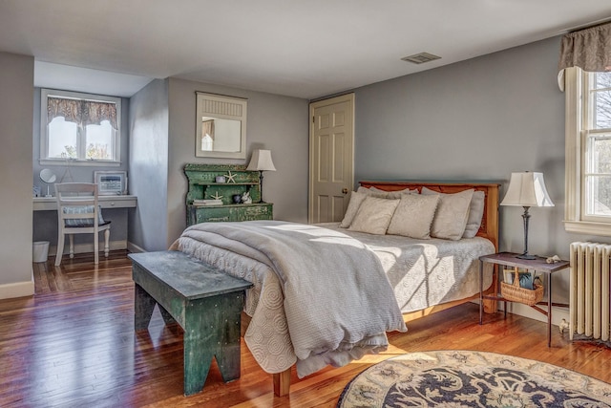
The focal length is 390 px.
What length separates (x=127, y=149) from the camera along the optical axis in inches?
251

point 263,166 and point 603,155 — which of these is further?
point 263,166

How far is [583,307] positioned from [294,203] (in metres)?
3.68

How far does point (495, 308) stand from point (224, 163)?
3.45 m

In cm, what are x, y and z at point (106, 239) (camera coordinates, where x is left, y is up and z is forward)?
(279, -50, 553)

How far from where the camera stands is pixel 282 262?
6.93ft

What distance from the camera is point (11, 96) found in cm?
371

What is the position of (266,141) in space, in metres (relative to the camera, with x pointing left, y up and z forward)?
(0.53, 0.85, 5.38)

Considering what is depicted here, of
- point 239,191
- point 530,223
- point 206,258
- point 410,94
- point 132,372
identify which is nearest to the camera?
point 132,372

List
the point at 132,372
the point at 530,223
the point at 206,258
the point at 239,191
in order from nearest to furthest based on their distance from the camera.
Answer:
the point at 132,372, the point at 206,258, the point at 530,223, the point at 239,191

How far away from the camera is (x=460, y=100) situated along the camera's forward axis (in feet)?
12.5

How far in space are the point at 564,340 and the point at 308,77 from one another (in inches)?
137

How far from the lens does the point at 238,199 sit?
5.06 metres

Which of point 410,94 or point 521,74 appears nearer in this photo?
point 521,74

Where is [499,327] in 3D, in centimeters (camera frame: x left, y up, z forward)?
(-152, -96, 308)

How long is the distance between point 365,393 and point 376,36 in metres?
2.63

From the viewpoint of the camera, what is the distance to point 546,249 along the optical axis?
126 inches

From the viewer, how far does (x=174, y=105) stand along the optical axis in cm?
461

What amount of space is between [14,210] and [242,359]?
2849mm

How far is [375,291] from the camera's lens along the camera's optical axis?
2.36m

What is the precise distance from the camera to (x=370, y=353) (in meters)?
2.32

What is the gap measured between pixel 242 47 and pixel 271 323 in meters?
2.54

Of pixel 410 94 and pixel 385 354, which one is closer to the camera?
pixel 385 354
